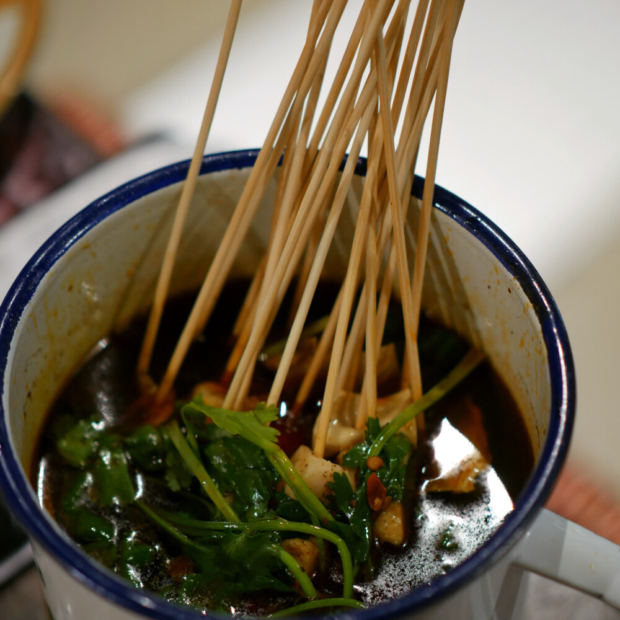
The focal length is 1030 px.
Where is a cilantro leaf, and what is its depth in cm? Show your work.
Pixel: (242, 421)
Opposite edges: (185, 405), (279, 434)
Apparent size = sqrt((279 - 185)^2 + (434 - 405)^2) = 98 px
Actual size: about 2.6 cm
Distance from the camera = focal length * actual size / apparent size = 1030 * 2.6 / 98 = 27.3 cm
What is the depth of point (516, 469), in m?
0.28
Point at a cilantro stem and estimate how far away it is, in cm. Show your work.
Pixel: (276, 527)
Opposite edges: (160, 510), (350, 557)
Apparent size = sqrt((350 - 160)^2 + (557 - 510)^2) = 196 px
Actual size: about 4.9 cm
Distance from the camera = focal length * actual size / apparent size = 1030 * 4.9 / 196 = 25.8 cm
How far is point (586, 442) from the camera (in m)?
0.36
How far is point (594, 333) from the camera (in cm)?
38.4
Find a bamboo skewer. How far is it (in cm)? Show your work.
Pixel: (399, 227)
Opposite edges: (379, 41), (416, 398)
Apparent size = sqrt((416 - 379)^2 + (398 - 41)^2) = 359 px
Actual size: about 9.0 cm
Distance from the camera = focal length * actual size / apparent size = 1030 * 9.0 / 359 = 25.8 cm
